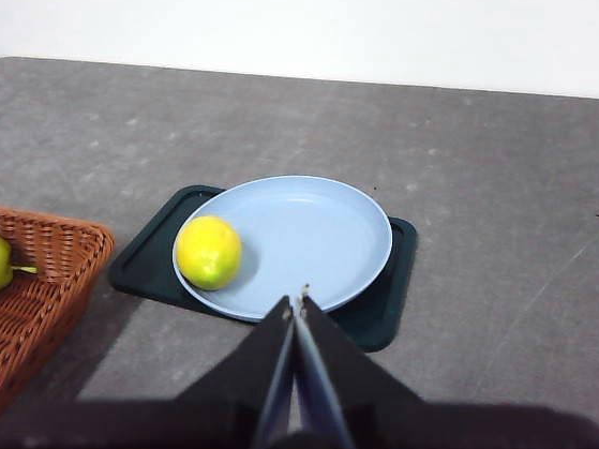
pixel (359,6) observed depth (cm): 70.7
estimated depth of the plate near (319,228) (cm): 47.7
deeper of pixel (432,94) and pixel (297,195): pixel (432,94)
